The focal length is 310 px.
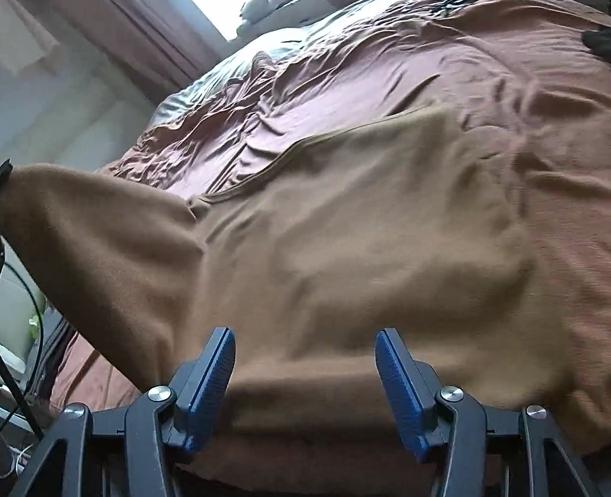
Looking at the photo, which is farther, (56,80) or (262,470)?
(56,80)

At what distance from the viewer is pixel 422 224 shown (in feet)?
0.66

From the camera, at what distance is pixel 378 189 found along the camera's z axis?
24.4cm

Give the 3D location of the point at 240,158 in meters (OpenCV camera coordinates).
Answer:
(-0.105, -0.145, 0.487)

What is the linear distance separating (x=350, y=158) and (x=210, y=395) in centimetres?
24.6

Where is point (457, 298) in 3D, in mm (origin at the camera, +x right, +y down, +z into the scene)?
(83, 27, 157)

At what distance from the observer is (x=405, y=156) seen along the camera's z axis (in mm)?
244

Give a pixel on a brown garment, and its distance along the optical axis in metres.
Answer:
(359, 243), 0.223 metres

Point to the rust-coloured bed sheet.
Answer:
(584, 128)

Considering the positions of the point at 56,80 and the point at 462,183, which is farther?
the point at 56,80

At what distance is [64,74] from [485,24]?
167.0 centimetres

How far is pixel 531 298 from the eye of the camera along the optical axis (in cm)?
13.5

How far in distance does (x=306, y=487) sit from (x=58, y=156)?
1569 mm

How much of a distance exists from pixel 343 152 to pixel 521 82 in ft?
0.66

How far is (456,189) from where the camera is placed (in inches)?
7.83

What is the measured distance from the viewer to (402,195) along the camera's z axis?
228 mm

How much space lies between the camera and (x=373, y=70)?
0.43 m

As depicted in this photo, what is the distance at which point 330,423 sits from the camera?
0.502ft
